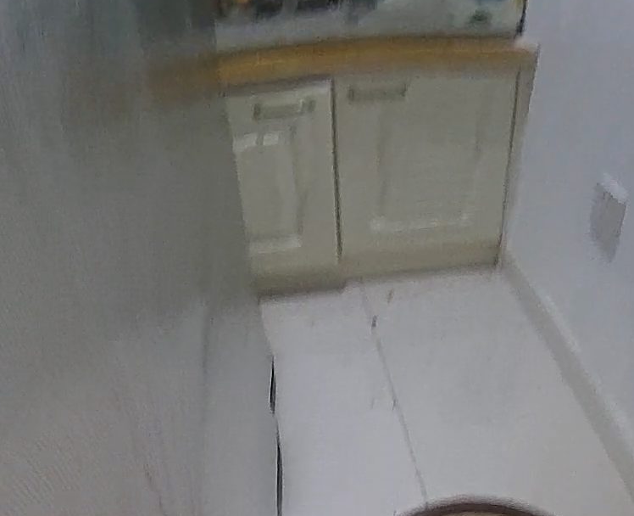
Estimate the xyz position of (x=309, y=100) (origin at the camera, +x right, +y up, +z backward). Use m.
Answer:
(-0.021, 0.285, -1.123)

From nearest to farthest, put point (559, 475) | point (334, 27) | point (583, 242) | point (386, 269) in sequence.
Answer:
point (559, 475)
point (583, 242)
point (334, 27)
point (386, 269)

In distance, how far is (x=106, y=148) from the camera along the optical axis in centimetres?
34.6

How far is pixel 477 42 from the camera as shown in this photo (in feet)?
3.694

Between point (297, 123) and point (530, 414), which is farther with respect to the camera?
point (297, 123)

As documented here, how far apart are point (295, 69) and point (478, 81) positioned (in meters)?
0.337

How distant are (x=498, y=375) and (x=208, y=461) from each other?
2.320 ft

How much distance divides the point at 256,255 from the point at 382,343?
12.10 inches

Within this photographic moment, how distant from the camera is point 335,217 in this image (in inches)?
49.60

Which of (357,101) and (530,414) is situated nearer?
(530,414)

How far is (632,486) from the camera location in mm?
815

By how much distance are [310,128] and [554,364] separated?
0.626 metres

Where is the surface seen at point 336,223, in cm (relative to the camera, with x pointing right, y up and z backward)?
(3.8, 6.9, -127.0)

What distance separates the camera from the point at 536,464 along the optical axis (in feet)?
2.968

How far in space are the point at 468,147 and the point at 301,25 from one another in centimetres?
40.5

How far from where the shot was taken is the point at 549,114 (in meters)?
1.070

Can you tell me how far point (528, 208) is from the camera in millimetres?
1205

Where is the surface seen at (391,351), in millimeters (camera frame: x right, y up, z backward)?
(138, -175, -1167)

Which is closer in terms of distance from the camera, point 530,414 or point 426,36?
point 530,414

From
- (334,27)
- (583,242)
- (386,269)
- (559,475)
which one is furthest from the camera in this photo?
(386,269)

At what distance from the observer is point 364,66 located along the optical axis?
1.105 meters

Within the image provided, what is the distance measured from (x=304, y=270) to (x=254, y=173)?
246 millimetres

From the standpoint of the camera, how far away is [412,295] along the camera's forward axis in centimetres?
131.4
